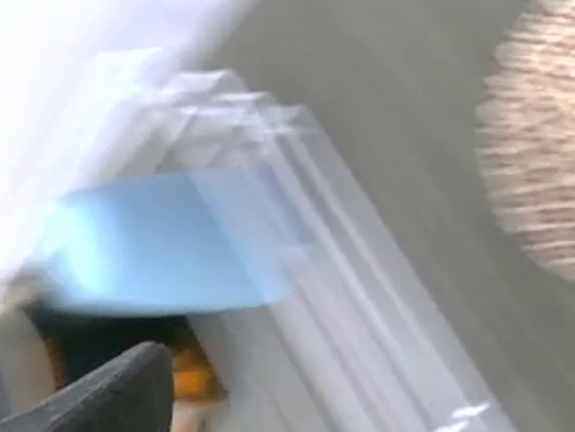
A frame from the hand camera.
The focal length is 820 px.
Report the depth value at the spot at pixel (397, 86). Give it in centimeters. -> about 41.2 cm
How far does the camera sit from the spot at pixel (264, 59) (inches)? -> about 18.9 in
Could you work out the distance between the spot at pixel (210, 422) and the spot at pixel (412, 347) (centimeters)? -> about 16.4 cm
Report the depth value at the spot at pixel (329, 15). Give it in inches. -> about 17.5 in
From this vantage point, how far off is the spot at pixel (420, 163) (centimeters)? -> about 40.2 cm
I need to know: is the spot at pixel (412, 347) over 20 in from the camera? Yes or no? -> no
